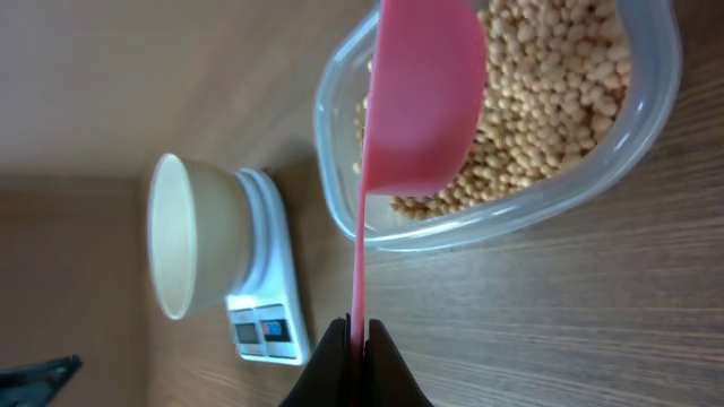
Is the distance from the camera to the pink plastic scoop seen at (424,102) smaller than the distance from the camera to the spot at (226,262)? Yes
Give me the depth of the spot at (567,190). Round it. 12 cm
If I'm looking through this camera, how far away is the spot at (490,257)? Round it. 22 cm
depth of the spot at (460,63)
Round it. 10 cm
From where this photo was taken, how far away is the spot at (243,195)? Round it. 37 cm
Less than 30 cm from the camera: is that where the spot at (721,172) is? Yes
